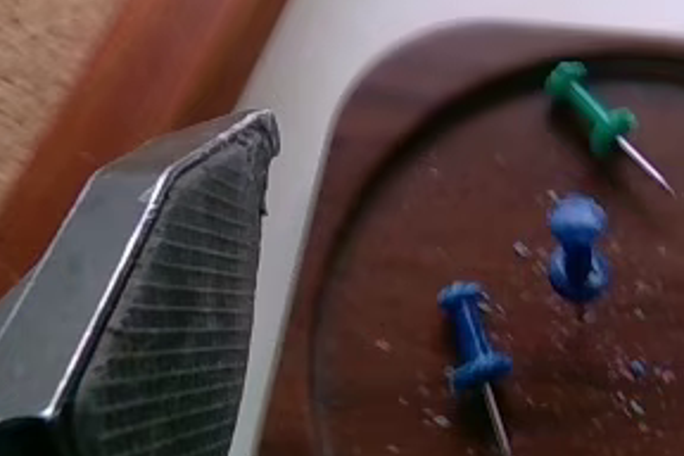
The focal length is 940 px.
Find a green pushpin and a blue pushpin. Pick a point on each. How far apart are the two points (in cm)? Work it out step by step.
Green pushpin: pixel (609, 129), depth ≈ 13.9 cm
Blue pushpin: pixel (483, 366), depth ≈ 12.2 cm
Gap in the image plane ≈ 3.6 cm
Depth gap = 13.9 − 12.2 = 1.7 cm
Distance = √(gap in the image plane² + depth gap²) = √(3.6² + 1.7²) = 4.0 cm
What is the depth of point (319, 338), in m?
0.125
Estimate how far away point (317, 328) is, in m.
0.125
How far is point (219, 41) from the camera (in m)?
0.143
